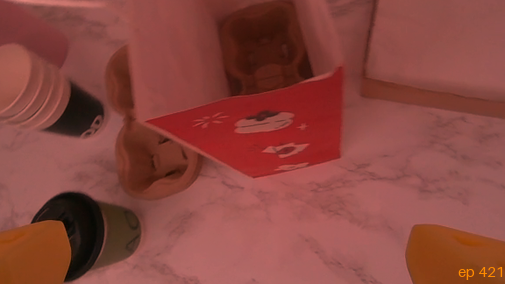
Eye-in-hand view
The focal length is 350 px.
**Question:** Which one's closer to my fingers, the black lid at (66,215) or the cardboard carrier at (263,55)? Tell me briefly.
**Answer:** Pretty sure it's the black lid.

